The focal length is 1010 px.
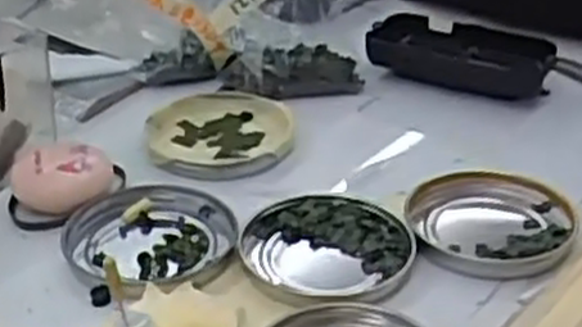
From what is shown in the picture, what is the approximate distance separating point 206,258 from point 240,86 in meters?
0.17

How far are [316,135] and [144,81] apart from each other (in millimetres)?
118

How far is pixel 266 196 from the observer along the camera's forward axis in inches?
19.94

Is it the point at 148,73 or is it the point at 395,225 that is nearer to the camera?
the point at 395,225

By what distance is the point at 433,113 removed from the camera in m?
0.60

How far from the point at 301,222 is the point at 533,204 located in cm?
11.7

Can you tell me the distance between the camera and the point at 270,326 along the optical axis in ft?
1.37

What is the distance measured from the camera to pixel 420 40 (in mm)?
630

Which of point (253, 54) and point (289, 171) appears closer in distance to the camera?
point (289, 171)

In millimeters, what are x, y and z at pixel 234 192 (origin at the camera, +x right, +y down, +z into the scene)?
(-29, 15, 511)

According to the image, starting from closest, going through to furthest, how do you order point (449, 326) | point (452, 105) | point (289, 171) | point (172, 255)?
point (449, 326), point (172, 255), point (289, 171), point (452, 105)

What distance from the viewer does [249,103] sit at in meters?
0.59

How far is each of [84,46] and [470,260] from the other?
31.2 cm

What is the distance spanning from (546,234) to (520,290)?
4.2 cm

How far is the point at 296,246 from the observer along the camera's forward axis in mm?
468

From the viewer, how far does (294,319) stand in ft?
1.37

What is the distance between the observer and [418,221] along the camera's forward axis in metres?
0.51

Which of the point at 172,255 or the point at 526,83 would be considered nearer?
the point at 172,255

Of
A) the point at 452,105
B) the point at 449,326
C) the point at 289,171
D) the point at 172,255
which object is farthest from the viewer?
the point at 452,105

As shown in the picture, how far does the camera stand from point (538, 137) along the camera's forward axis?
57.8cm

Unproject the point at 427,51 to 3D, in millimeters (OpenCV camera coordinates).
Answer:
(84, -69, 629)

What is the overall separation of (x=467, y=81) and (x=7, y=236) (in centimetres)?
29.0

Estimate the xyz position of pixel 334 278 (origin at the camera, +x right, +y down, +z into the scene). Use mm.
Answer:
(20, 52, 458)
